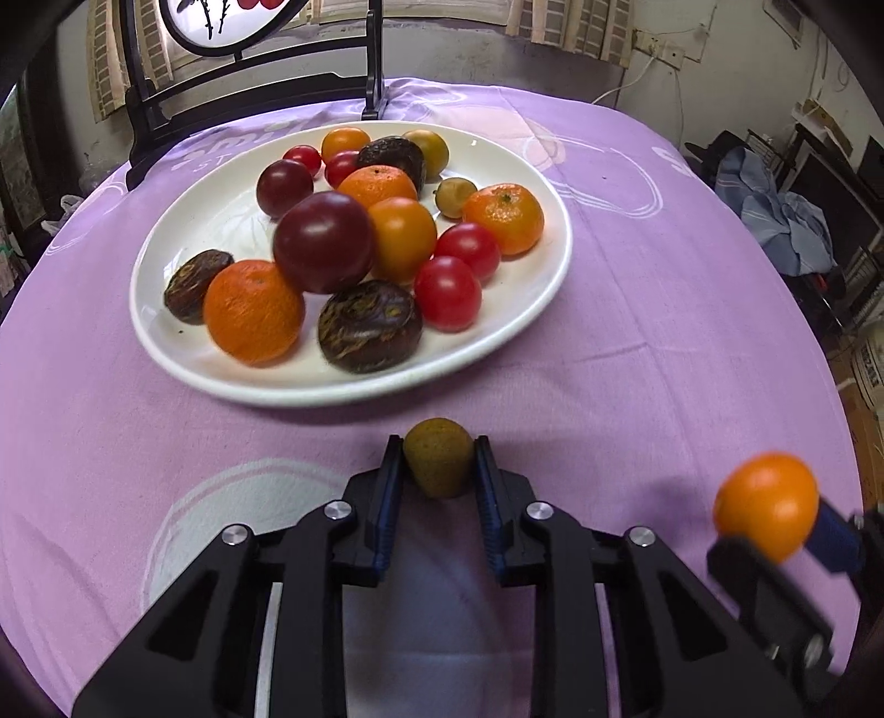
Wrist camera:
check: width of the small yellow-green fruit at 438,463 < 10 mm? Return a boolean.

false

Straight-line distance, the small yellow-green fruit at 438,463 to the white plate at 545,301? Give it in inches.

2.8 in

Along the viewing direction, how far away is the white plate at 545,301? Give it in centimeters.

12.5 cm

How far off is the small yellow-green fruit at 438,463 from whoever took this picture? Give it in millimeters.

106 mm

